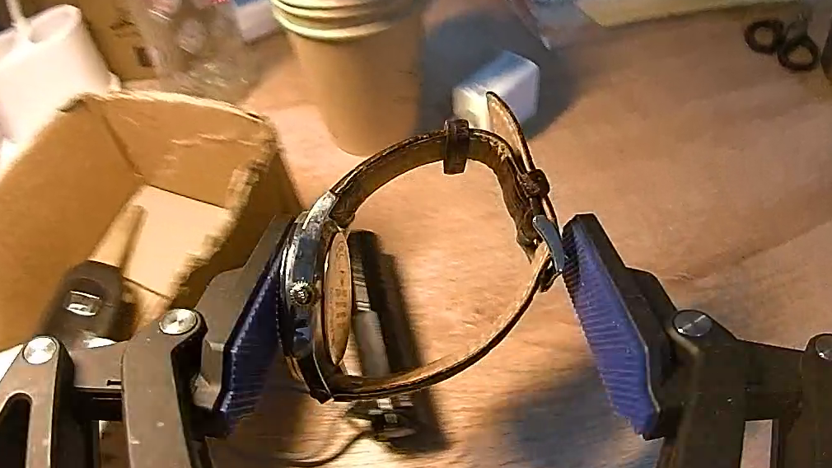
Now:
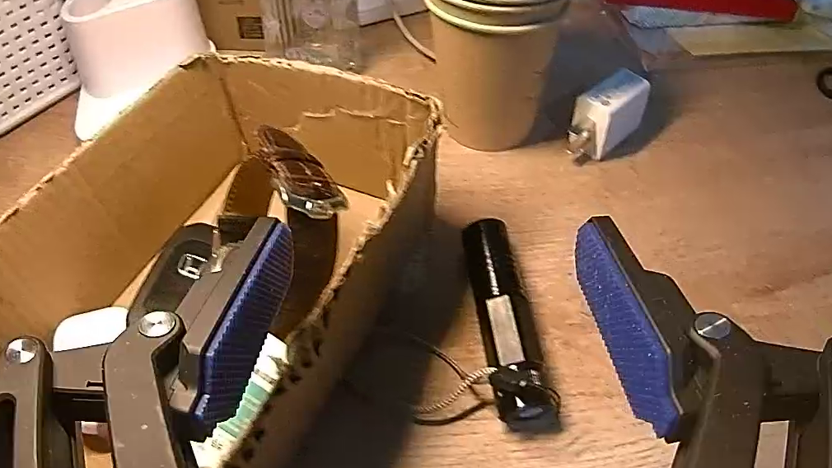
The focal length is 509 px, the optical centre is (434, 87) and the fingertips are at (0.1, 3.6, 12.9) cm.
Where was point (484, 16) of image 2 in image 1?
[332, 22]
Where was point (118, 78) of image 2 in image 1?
[28, 124]
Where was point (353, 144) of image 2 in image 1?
[220, 167]
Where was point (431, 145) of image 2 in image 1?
[269, 165]
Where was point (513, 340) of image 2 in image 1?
[381, 357]
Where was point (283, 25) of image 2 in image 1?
[167, 52]
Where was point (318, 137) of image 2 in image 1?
[190, 163]
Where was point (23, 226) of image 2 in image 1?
out of view
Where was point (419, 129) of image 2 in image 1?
[267, 148]
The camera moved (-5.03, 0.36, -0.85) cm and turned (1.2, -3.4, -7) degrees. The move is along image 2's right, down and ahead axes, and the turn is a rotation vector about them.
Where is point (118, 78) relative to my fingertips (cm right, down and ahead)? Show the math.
In image 1: (28, 124)
Lens distortion: too large to triangulate
Estimated depth ≈ 27.8 cm
Right of the camera ≈ -20.1 cm
Down from the camera ≈ -0.6 cm
Offset = (right, down, depth) − fingertips = (-20.1, -0.6, 27.8) − (0.1, 3.6, 12.9) = (-20.2, -4.2, 14.9) cm
Between the fingers? no
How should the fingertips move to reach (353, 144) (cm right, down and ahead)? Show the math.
In image 1: (220, 167)
Lens distortion: too large to triangulate
Estimated depth ≈ 22.4 cm
Right of the camera = (x − centre x) × depth / focal length = (353 − 434) × 22.4 / 509 = -3.6 cm
Down from the camera = (y − centre y) × depth / focal length = (144 − 87) × 22.4 / 509 = 2.5 cm
Offset = (right, down, depth) − fingertips = (-3.6, 2.5, 22.4) − (0.1, 3.6, 12.9) = (-3.7, -1.1, 9.5) cm
Between the fingers? no
